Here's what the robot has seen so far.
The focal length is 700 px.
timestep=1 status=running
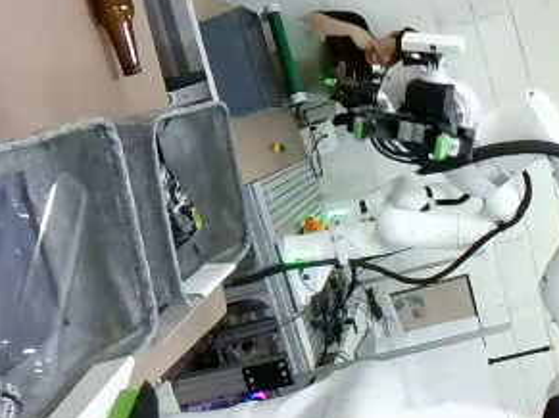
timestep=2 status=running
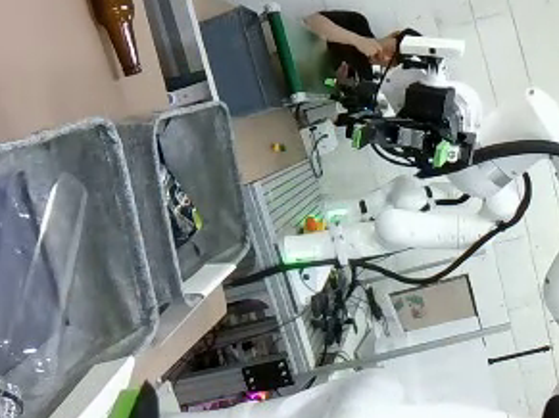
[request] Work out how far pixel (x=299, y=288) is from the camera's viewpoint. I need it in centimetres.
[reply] That's 210cm.
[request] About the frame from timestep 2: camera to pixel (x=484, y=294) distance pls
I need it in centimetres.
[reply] Around 302cm.
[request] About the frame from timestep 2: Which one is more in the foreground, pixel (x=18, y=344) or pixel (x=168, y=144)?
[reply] Pixel (x=18, y=344) sits closer.
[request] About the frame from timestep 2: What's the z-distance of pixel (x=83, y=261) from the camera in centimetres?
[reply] It's roughly 67cm from the lens.
